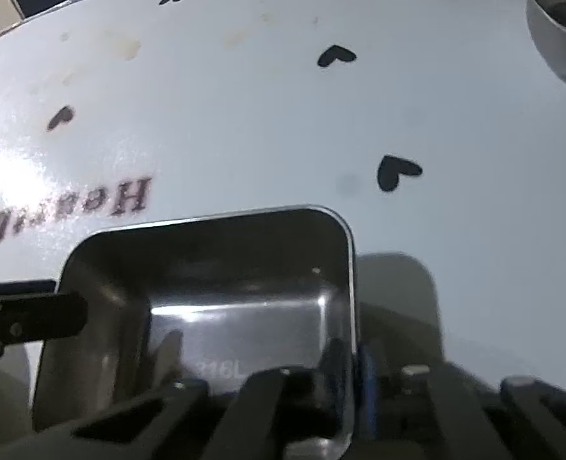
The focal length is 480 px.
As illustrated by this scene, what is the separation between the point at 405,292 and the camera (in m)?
0.213

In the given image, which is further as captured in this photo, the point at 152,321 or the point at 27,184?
the point at 27,184

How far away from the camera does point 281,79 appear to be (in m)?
0.318

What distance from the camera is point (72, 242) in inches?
11.23

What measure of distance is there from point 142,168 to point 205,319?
14.8 centimetres

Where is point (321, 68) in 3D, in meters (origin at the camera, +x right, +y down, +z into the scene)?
(0.024, -0.111, 0.315)

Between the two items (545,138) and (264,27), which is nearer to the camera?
(545,138)

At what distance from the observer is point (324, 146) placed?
274mm

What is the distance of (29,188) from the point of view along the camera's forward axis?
0.330 meters

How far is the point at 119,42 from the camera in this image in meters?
0.415

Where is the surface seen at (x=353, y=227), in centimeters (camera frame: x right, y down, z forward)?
(3.5, -0.1, 23.9)

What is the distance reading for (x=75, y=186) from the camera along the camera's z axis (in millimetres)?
315

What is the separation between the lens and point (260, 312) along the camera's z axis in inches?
7.46

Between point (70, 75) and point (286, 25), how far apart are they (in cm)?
21.1

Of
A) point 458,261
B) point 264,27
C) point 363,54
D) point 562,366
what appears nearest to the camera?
point 562,366

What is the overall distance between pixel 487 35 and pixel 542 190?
0.142 m

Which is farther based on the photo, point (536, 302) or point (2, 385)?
point (2, 385)

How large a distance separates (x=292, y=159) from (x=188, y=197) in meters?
0.065

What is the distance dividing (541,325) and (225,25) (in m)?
0.333

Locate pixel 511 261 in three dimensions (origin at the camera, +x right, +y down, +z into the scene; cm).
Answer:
(10.7, 1.4, 20.7)

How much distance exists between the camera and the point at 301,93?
0.305 m

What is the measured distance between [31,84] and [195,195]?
0.286m

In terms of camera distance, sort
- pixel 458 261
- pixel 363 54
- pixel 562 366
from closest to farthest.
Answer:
pixel 562 366, pixel 458 261, pixel 363 54
